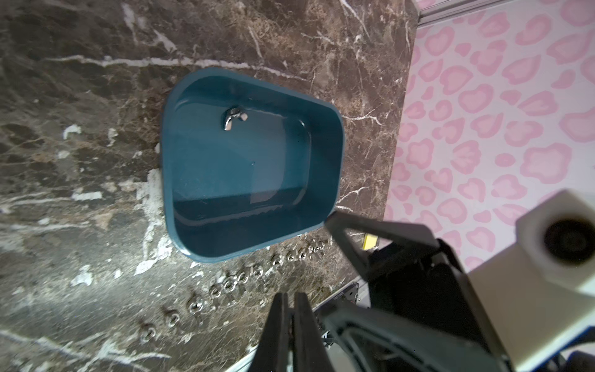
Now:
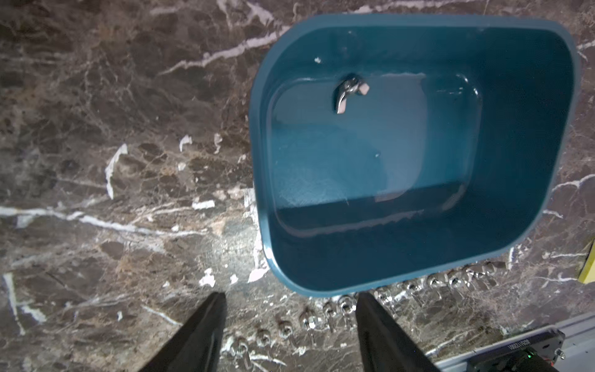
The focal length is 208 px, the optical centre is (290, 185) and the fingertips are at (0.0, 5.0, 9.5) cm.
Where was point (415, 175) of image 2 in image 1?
[277, 181]
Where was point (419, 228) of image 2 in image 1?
[279, 216]
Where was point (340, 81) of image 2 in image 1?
[227, 107]
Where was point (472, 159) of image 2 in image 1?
[308, 173]
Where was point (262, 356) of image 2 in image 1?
[144, 354]
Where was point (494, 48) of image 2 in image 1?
[312, 111]
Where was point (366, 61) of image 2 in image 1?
[246, 99]
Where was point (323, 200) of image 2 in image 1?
[212, 195]
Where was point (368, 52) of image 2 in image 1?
[247, 94]
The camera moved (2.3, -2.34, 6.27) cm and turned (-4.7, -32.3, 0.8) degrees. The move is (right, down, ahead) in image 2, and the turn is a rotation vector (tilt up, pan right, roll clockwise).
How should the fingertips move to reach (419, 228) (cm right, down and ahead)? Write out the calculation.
In image 1: (279, 216)
Lens distortion: small
Corrected for the turn = (279, 216) rotated by (4.7, 32.3, -0.8) degrees = (407, 201)
Shift in y = 201 - 228 = -27 px
Pixels from centre = 201 - 185 = 16 px
Depth = (focal length × move down - pixels from centre × move ahead) / shift = (208 × (-2.34) - 16 × 6.27) / (-27) = (-486.72 - 100.32) / (-27) = -587.04 / (-27) = 21.7 cm
Right of the camera ≈ 13.4 cm
Down from the camera ≈ 4.2 cm
Offset = (right, down, depth) - fingertips = (13.4, 4.2, 21.7) - (0.0, 5.0, 9.5) = (13.4, -0.8, 12.2) cm
Would closing now pinch that exact spot? no
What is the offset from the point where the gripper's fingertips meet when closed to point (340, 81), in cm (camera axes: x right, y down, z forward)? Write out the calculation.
In image 1: (227, 107)
Lens distortion: small
Corrected for the turn = (227, 107) rotated by (4.7, 32.3, -0.8) degrees = (346, 87)
Shift in x = 346 - 340 = 6 px, too small to triangulate
Depth ≈ 17.6 cm
Right of the camera ≈ 4.2 cm
Down from the camera ≈ -8.3 cm
Offset = (right, down, depth) - fingertips = (4.2, -8.3, 17.6) - (0.0, 5.0, 9.5) = (4.2, -13.3, 8.1) cm
Would closing now pinch that exact spot? no
